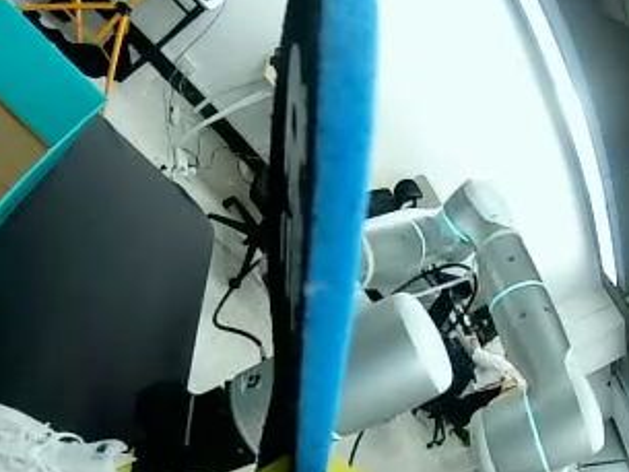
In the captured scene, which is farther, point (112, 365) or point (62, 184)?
point (62, 184)

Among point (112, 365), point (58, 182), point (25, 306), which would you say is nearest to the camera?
point (25, 306)

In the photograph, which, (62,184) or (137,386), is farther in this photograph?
(62,184)

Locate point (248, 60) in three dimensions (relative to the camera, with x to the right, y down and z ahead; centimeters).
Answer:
(-46.6, -129.3, 297.7)

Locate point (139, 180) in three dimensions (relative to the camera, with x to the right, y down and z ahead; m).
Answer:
(-0.362, -0.125, 0.854)

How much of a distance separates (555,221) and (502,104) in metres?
1.39

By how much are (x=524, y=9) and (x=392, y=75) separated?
114.4cm

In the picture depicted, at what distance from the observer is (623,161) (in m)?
3.09

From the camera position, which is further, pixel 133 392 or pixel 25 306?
pixel 133 392

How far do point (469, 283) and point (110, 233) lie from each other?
98.98 inches

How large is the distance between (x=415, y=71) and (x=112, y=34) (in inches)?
83.08

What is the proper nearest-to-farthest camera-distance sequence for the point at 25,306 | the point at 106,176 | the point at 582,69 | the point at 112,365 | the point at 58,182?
the point at 25,306
the point at 112,365
the point at 58,182
the point at 106,176
the point at 582,69

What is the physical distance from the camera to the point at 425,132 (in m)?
3.33

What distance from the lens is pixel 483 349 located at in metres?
4.06

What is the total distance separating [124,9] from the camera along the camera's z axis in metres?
2.02

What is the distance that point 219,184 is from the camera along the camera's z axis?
9.598ft

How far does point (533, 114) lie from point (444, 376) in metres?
3.56

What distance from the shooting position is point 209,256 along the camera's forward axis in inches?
36.78

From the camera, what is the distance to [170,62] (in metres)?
2.95

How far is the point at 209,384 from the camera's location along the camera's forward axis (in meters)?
1.81

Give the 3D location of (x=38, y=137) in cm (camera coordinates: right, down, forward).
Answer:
(-47.3, -19.0, 63.3)

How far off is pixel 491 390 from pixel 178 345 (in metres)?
4.04

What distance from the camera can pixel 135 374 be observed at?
586mm
